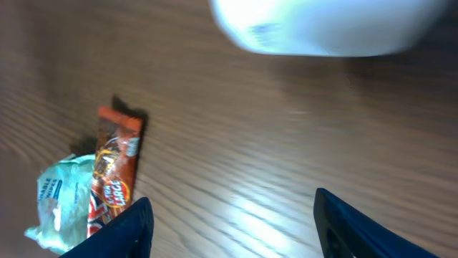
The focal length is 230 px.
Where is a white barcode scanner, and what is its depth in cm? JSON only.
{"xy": [334, 28], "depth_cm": 10.7}
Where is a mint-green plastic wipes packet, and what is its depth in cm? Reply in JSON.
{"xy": [66, 179], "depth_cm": 22.6}
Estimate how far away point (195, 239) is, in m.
0.209
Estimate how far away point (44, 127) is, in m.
0.294
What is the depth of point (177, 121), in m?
0.204
